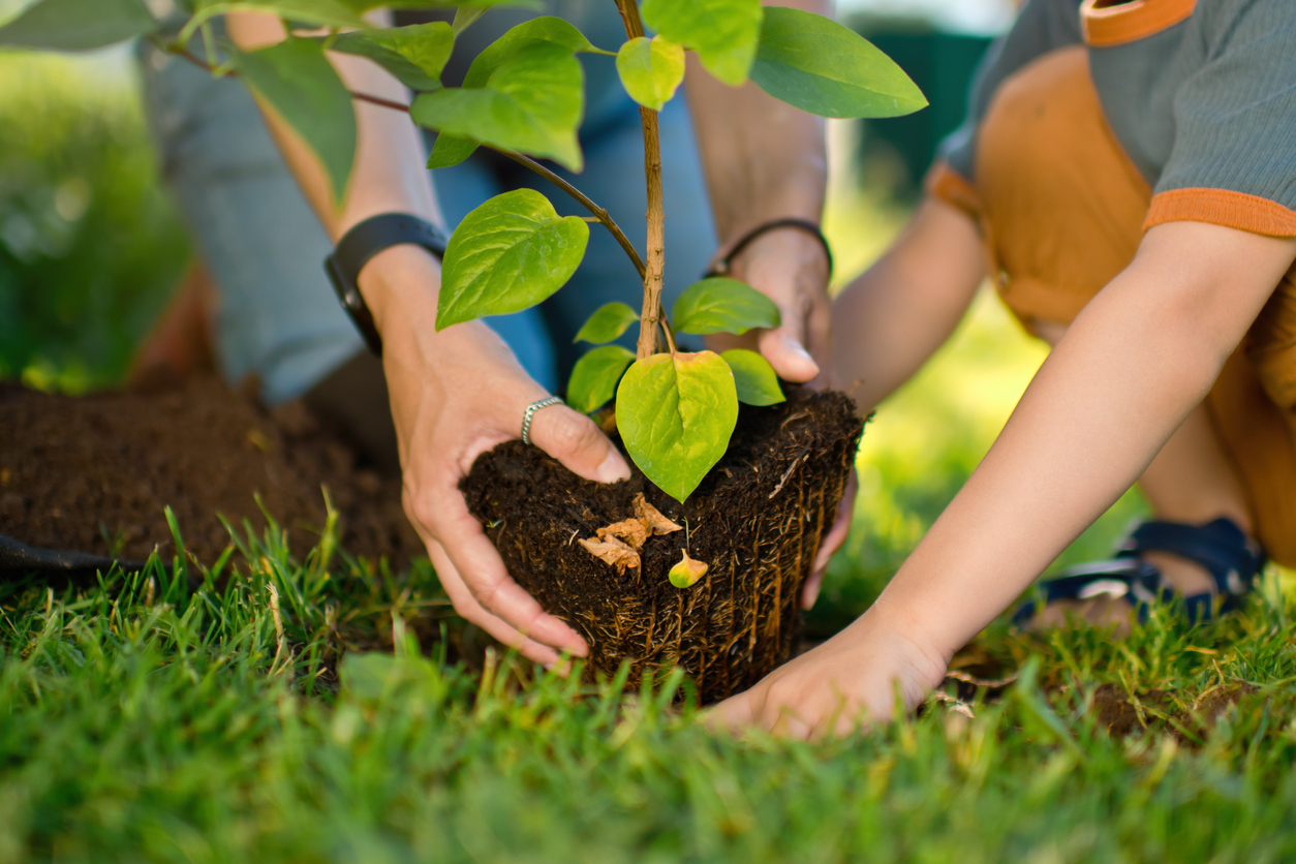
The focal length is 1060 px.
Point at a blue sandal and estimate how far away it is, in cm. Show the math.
Pixel: (1147, 578)
Edge pixels: (1013, 617), (1264, 552)
Size in pixels = sqrt((1264 - 1013)^2 + (617 - 552)^2) = 259 px
True size: about 14.4 cm
Depth = focal length * true size / size in pixels = 1060 * 14.4 / 259 = 58.9 cm
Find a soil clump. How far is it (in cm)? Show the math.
Pixel: (717, 531)
Edge pixels: (511, 571), (833, 516)
Size in pixels = sqrt((833 - 511)^2 + (571 - 516)^2) = 327 px
True size: about 12.6 cm
Depth = focal length * true size / size in pixels = 1060 * 12.6 / 327 = 40.8 cm
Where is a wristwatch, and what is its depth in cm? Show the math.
Pixel: (365, 251)
Edge pixels: (343, 308), (407, 214)
Size in pixels = sqrt((407 - 343)^2 + (308 - 214)^2) = 114 px
True size: about 5.2 cm
Depth = focal length * true size / size in pixels = 1060 * 5.2 / 114 = 48.4 cm
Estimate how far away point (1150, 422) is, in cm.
40.6
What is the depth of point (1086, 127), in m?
0.561
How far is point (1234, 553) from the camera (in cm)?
59.5
